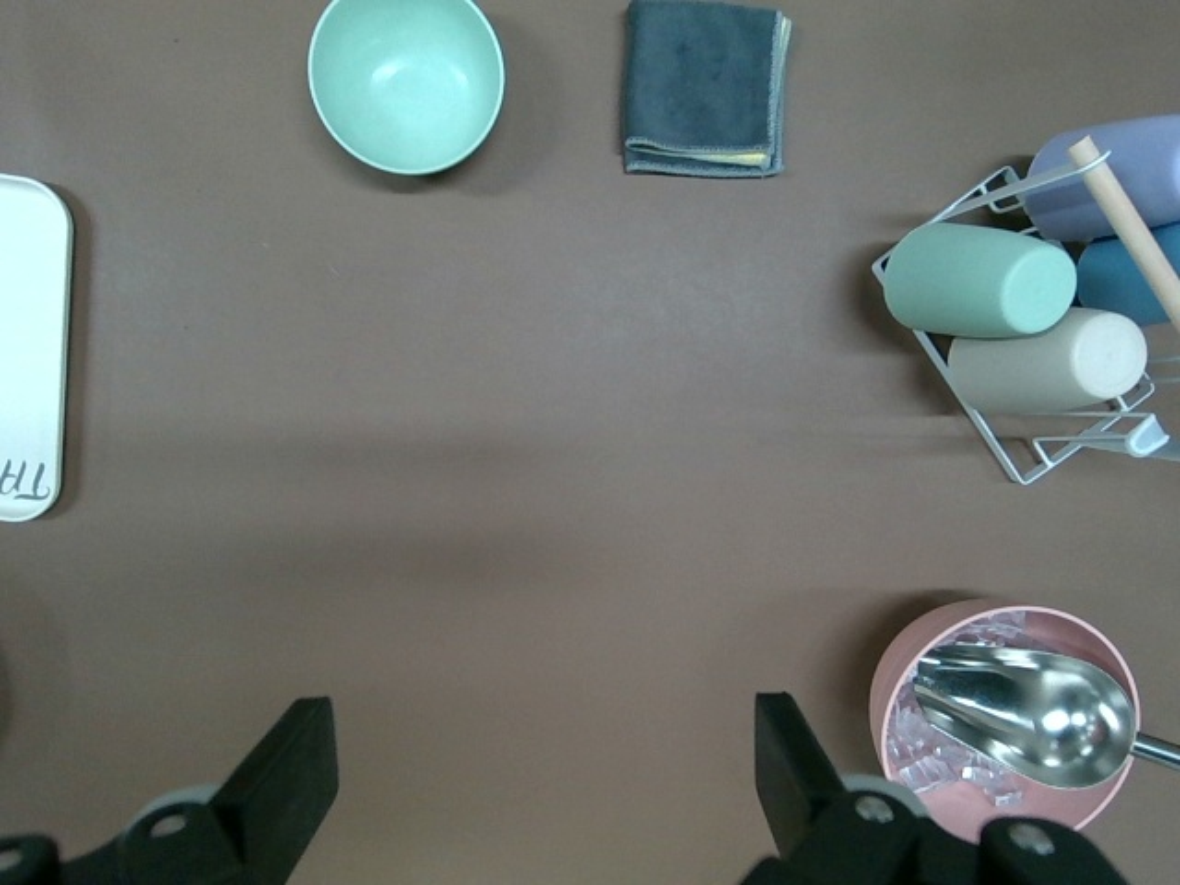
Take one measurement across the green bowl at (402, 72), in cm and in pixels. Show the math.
True size ≈ 13.5 cm
Edge pixels: (310, 87), (502, 87)
Apparent size = 502 − 310 = 192 px
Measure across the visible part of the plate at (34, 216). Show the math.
True size ≈ 26.1 cm
Edge pixels: (35, 181), (35, 517)
Apparent size = 517 − 181 = 336 px
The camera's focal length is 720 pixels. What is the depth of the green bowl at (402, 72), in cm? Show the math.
Distance from the camera = focal length × true size / apparent size = 720 × 13.5 / 192 = 50.6 cm
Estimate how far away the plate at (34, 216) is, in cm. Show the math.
Distance from the camera = focal length × true size / apparent size = 720 × 26.1 / 336 = 55.9 cm
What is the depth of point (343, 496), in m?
0.579
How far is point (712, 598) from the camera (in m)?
0.599
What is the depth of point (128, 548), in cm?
57.8
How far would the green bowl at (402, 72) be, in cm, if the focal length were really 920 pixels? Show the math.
Distance from the camera = focal length × true size / apparent size = 920 × 13.5 / 192 = 64.7 cm
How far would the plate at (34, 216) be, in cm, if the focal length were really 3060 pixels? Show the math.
Distance from the camera = focal length × true size / apparent size = 3060 × 26.1 / 336 = 237.7 cm
